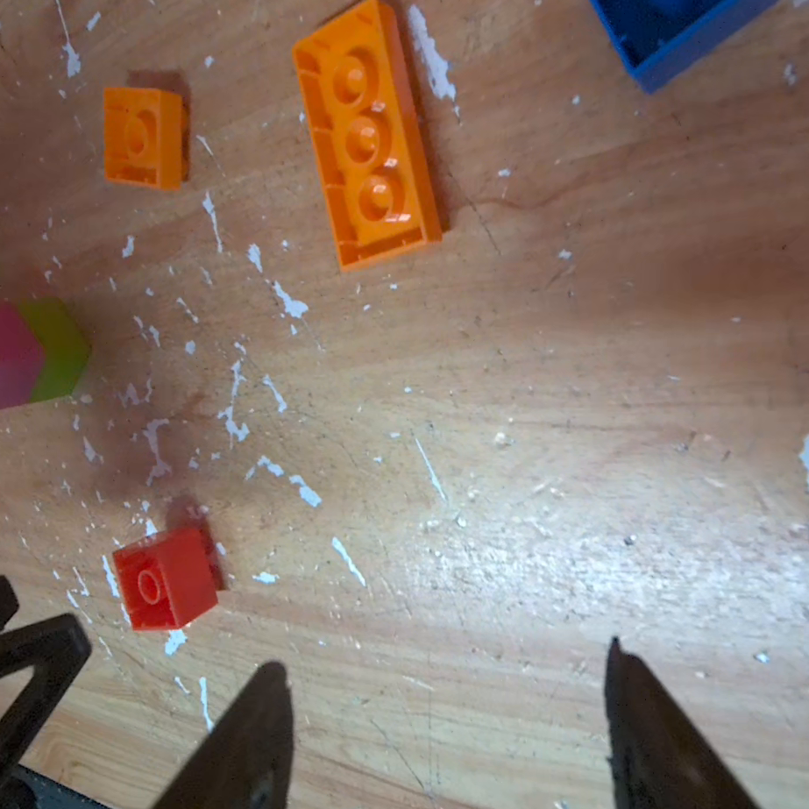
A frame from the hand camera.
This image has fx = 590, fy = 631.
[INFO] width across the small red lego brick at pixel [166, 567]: 3.8 centimetres
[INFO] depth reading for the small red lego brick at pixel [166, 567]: 23.0 centimetres
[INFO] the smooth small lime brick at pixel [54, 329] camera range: 26.6 centimetres
